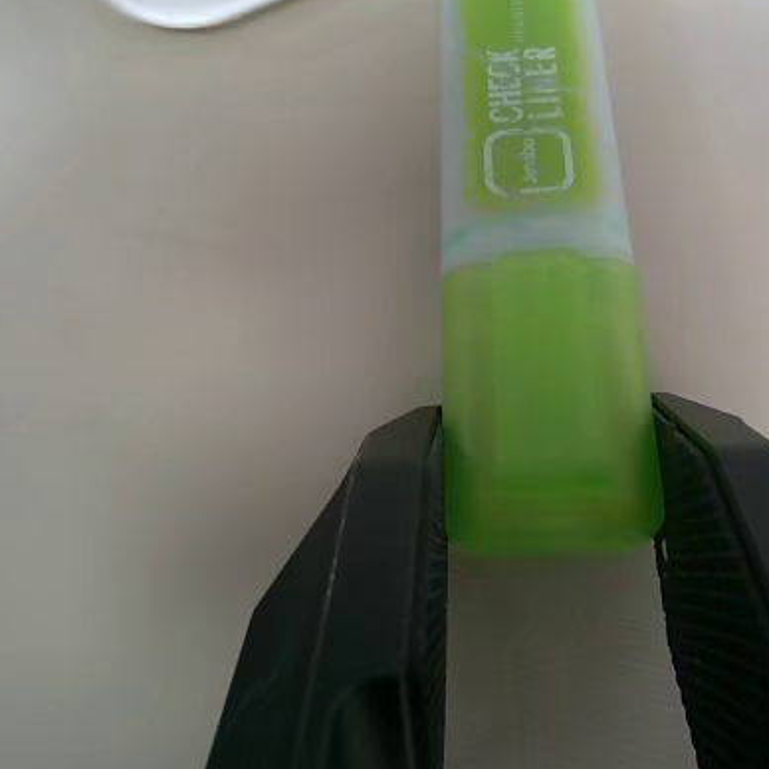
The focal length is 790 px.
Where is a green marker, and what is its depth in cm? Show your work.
Pixel: (540, 262)
Edges: (443, 229), (625, 217)
Span in pixels = sqrt((625 - 443)**2 + (229 - 217)**2) = 182 px
Real span ~ 2.2 cm
Distance from the camera = focal length * real span / span in pixels = 790 * 2.2 / 182 = 9.5 cm
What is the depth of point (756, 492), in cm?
6.9
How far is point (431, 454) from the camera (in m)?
0.077
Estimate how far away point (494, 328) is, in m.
0.089
